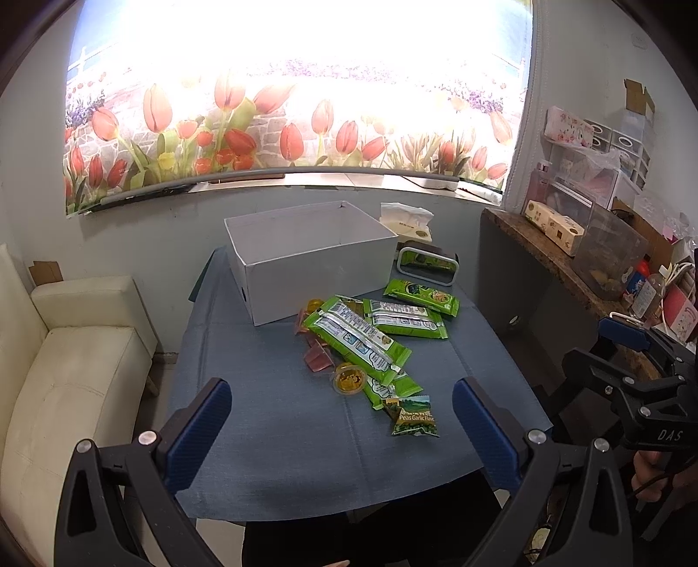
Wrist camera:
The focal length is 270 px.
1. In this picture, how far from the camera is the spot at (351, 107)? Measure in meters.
0.553
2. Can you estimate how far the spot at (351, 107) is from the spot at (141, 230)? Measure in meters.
0.707
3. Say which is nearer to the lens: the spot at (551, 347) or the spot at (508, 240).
spot at (508, 240)
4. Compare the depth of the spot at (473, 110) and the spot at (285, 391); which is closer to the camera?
spot at (285, 391)
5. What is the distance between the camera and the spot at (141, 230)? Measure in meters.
0.633
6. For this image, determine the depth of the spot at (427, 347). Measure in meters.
0.438
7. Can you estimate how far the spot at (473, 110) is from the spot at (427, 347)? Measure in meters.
0.737
